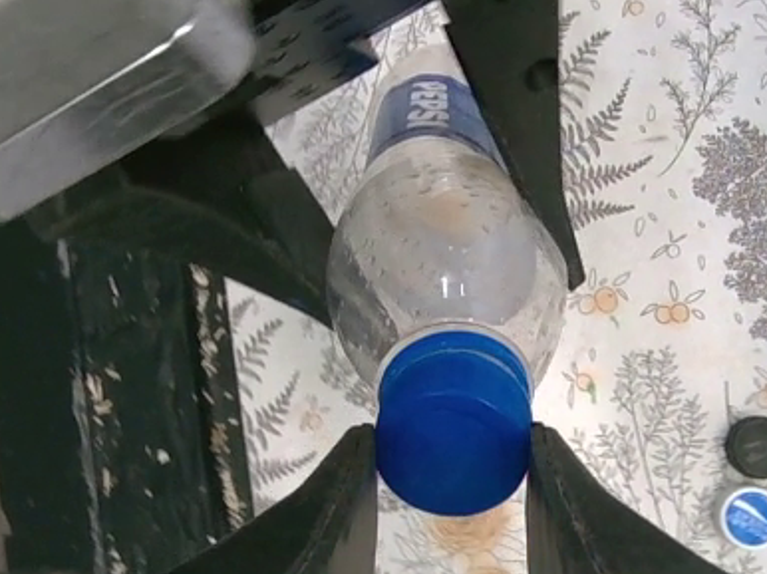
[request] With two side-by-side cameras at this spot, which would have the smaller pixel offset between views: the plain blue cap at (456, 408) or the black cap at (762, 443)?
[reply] the black cap
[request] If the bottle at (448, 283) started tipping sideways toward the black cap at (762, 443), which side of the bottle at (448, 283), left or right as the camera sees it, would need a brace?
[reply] right
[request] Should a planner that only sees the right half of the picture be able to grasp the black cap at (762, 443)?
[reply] yes
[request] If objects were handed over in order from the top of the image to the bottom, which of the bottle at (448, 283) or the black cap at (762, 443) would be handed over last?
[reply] the black cap
